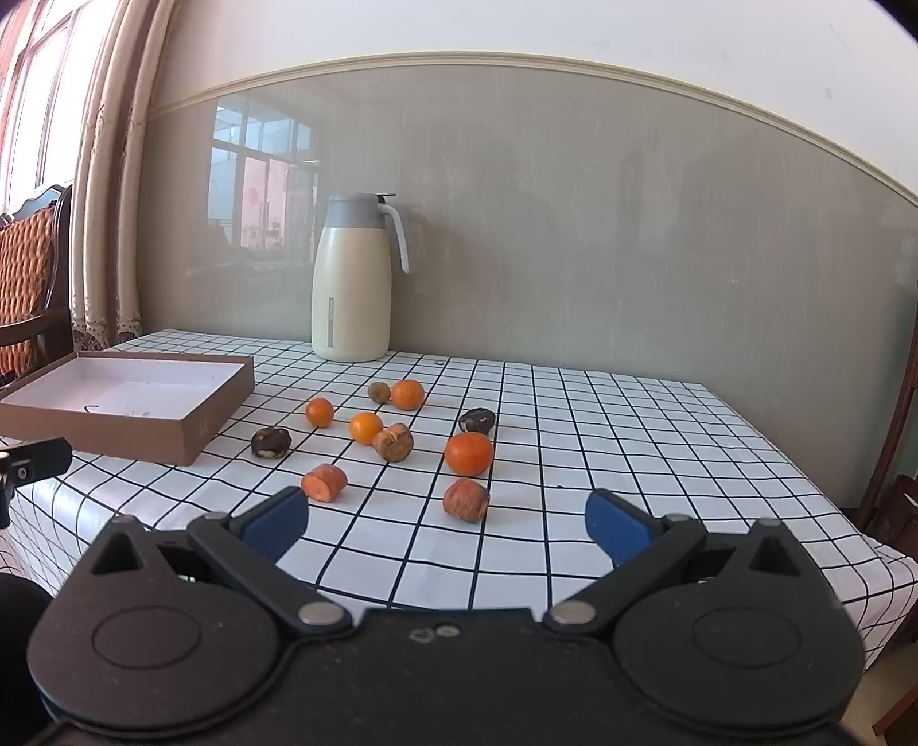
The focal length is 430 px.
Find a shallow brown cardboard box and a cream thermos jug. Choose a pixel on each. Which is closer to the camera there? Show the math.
Shallow brown cardboard box: at (194, 428), depth ≈ 35.4 cm
Cream thermos jug: at (351, 282), depth ≈ 64.4 cm
Comparison: 35.4 < 64.4
Closer to the camera: shallow brown cardboard box
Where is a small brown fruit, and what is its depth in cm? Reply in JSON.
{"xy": [378, 392], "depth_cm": 52.4}
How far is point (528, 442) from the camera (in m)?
0.456
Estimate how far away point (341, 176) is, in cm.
71.1
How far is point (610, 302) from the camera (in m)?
0.708
